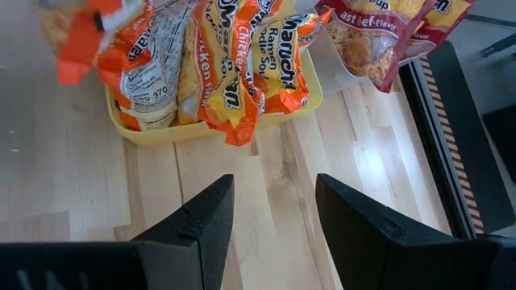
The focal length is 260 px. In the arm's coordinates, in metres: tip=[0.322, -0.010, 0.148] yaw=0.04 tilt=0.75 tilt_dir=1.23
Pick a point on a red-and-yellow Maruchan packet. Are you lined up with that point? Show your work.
Red-and-yellow Maruchan packet: pixel (284, 35)
Where the gripper would land if it went straight down: (213, 214)
Error right in the image ≈ 0.023 m
Error up in the image ≈ 0.119 m
Image right, in the arm's axes = (cos(yaw), sin(yaw)) = (cos(0.04), sin(0.04)) = (0.999, 0.040)
Image up, in the arm's axes = (-sin(yaw), cos(yaw)) = (-0.040, 0.999)
Move = error right × image right + error up × image up = 0.023 × (0.999, 0.040) + 0.119 × (-0.040, 0.999) = (0.018, 0.120) m
Goal = tip + move = (0.322, -0.010) + (0.018, 0.120) = (0.340, 0.110) m
Distance to move = √(0.018² + 0.120²) = 0.121 m
Lined up (within 0.02 m)? 0.121 ≥ 0.02, so no
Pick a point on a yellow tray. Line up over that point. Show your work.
Yellow tray: pixel (178, 133)
Where the gripper would land if it went straight down: (213, 214)
Error right in the image ≈ -0.040 m
Error up in the image ≈ 0.065 m
Image right, in the arm's axes = (cos(yaw), sin(yaw)) = (cos(0.04), sin(0.04)) = (0.999, 0.040)
Image up, in the arm's axes = (-sin(yaw), cos(yaw)) = (-0.040, 0.999)
Move = error right × image right + error up × image up = -0.040 × (0.999, 0.040) + 0.065 × (-0.040, 0.999) = (-0.043, 0.063) m
Goal = tip + move = (0.322, -0.010) + (-0.043, 0.063) = (0.279, 0.053) m
Distance to move = √((-0.043)² + 0.063²) = 0.076 m
Lined up before moving (within 0.02 m)? 0.076 ≥ 0.02, so no
